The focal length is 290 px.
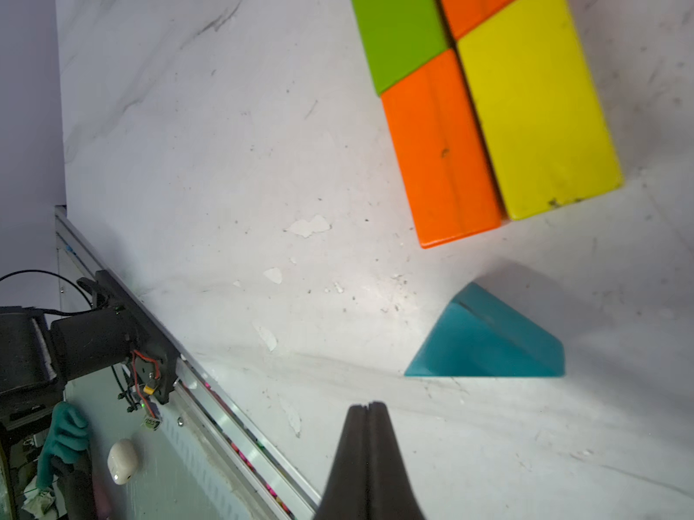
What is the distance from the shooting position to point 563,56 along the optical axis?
78mm

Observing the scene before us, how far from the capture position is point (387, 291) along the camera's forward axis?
15.7 cm

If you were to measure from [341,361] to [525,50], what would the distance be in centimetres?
16.5

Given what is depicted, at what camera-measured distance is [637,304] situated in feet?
0.320

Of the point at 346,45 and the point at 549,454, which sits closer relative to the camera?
the point at 549,454

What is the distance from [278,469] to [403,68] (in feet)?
0.902

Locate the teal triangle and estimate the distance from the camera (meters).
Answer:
[484, 337], 0.100 meters

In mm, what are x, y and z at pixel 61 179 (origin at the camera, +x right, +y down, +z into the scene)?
(-477, -126, 517)

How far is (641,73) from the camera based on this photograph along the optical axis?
8.9cm

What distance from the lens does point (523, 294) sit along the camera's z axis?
118mm

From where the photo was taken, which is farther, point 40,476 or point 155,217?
point 40,476

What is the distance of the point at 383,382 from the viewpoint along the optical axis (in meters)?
0.167

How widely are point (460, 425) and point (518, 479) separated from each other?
30 millimetres

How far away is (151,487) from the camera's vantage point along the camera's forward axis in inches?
16.37

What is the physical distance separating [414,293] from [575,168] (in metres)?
0.085

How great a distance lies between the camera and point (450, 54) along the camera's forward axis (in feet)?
0.314

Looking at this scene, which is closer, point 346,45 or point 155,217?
point 346,45

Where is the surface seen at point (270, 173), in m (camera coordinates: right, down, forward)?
(-0.051, -0.055, 0.199)
